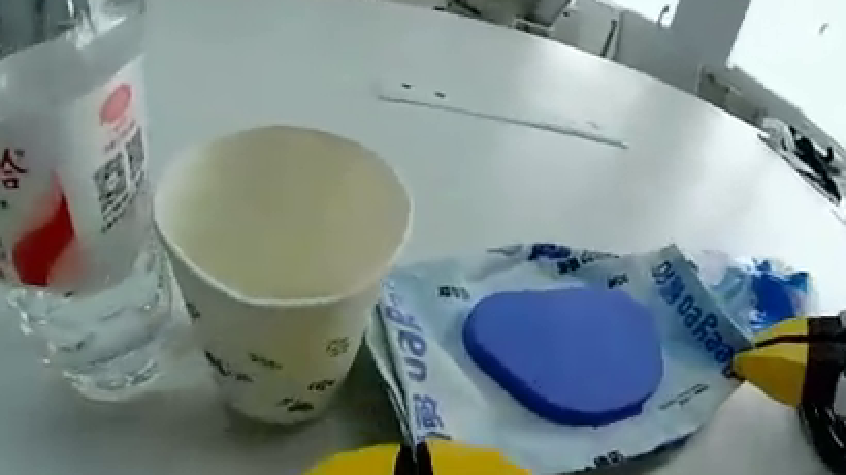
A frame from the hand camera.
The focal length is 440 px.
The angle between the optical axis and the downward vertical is 53°.
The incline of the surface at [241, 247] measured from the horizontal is 70°.
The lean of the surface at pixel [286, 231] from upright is 19°.
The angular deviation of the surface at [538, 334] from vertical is 90°.
